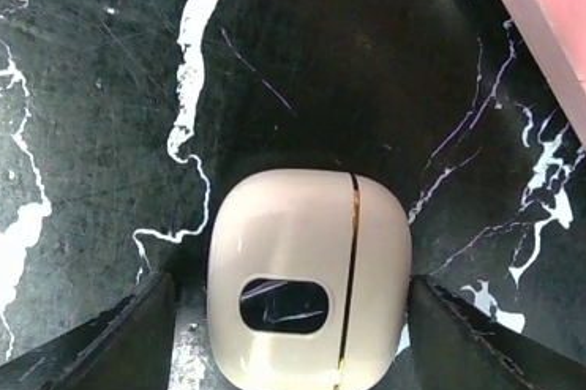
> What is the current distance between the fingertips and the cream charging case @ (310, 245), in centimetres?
2.4 cm
